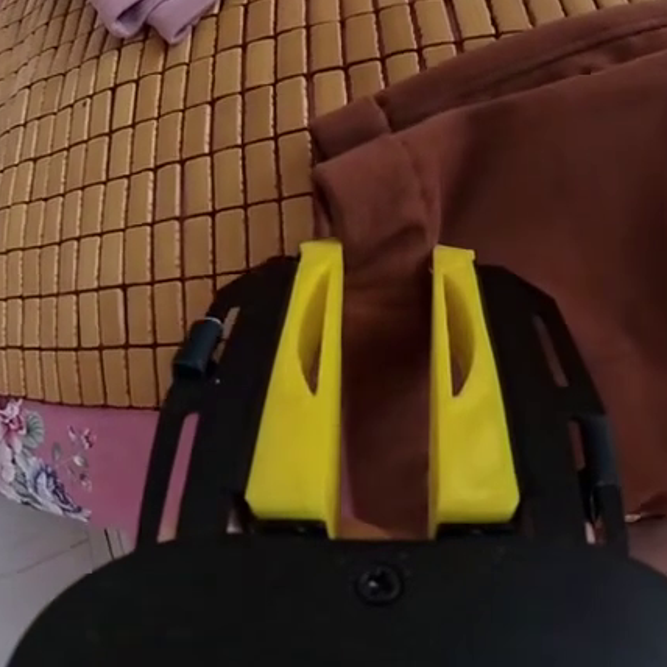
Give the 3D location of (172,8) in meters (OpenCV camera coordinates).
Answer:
(-0.132, -0.233, 0.260)

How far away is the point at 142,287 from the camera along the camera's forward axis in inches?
10.75

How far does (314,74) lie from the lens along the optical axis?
23.8cm

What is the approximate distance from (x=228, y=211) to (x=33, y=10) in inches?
15.26

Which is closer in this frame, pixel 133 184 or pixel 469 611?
pixel 469 611

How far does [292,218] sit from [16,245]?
0.254m

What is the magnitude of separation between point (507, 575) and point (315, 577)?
0.081 feet

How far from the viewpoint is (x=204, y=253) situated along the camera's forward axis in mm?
260

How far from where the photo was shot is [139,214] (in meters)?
0.275

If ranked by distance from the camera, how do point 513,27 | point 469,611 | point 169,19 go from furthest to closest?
point 169,19, point 513,27, point 469,611

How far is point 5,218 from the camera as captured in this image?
12.61 inches

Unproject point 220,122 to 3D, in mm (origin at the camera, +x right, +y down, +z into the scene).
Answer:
(-76, -131, 257)

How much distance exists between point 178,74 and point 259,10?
0.243 feet

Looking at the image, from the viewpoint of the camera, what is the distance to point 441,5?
0.211 metres

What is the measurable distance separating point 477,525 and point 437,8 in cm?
27.3

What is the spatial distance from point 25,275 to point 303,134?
254 millimetres

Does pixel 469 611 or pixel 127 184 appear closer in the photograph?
pixel 469 611

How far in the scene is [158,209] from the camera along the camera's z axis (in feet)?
0.888

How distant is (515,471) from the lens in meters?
0.069

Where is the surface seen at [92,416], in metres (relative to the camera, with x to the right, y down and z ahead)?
(-0.170, 0.064, 0.292)

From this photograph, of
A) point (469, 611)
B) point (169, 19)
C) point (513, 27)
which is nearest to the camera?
point (469, 611)

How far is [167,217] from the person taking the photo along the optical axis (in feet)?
0.881

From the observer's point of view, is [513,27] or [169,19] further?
[169,19]
